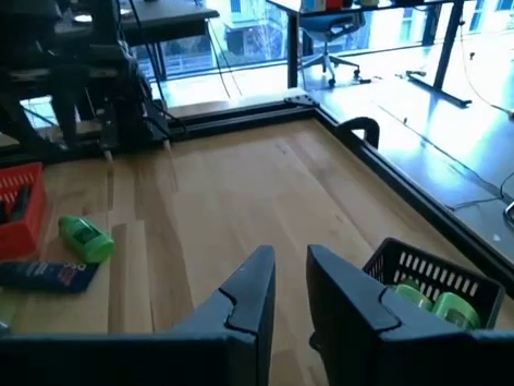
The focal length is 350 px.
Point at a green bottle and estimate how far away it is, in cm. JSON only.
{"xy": [88, 241], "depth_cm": 42.7}
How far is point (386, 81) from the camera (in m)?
3.436
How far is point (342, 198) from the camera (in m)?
0.518
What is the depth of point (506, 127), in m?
2.549
